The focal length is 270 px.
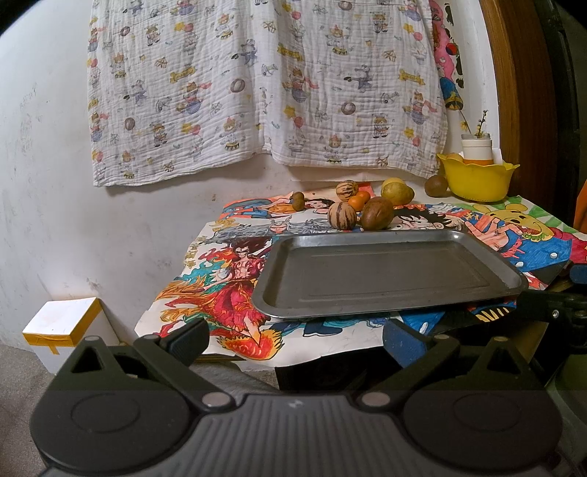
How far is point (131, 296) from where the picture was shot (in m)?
0.80

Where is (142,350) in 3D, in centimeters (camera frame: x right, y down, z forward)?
(-5.2, 3.3, 7.8)

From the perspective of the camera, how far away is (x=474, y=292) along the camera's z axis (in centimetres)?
23.0

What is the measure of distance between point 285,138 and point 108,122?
50.2cm

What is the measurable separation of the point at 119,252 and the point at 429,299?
2.787ft

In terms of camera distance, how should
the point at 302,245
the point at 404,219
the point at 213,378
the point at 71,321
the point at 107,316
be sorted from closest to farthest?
1. the point at 213,378
2. the point at 302,245
3. the point at 404,219
4. the point at 71,321
5. the point at 107,316

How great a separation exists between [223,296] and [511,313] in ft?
1.05

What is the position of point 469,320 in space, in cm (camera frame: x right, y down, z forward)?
(16.2, 6.2, 21.2)

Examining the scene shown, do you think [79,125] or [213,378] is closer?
[213,378]

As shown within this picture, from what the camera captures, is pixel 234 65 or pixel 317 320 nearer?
pixel 317 320

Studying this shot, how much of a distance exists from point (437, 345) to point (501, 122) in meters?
0.79

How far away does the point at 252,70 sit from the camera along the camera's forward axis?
1.743 feet

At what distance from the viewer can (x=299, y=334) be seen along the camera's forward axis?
0.23 m

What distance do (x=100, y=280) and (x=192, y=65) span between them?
2.464 ft

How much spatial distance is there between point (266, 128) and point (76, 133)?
0.60 meters

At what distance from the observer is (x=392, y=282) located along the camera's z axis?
0.979ft

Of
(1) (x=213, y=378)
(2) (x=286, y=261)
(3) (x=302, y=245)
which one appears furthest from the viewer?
(3) (x=302, y=245)

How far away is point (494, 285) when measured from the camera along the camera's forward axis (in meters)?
0.25

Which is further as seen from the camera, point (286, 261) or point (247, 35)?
point (247, 35)

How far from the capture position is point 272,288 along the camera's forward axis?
293 mm

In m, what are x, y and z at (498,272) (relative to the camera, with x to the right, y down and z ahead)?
(0.253, 0.022, 0.271)

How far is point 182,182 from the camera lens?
0.66 metres

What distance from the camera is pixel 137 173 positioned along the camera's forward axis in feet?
2.04
